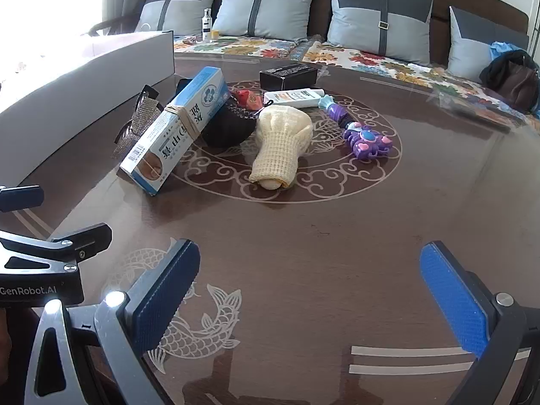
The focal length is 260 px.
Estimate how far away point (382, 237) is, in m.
0.217
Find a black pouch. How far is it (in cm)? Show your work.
Pixel: (229, 127)
Opposite edges: (216, 148), (243, 108)
Size in pixels = √((243 - 216)² + (148 - 108)²) = 48 px
Real size ≈ 5.4 cm
Depth = focal length · real size / size in pixels = 260 · 5.4 / 48 = 29.2 cm
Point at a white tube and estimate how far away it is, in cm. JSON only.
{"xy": [295, 98], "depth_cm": 40.5}
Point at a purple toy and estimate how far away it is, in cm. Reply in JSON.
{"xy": [361, 133], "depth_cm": 31.9}
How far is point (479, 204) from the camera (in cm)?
26.4
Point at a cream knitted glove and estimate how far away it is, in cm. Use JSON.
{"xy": [278, 140], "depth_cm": 25.7}
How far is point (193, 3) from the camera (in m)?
1.262
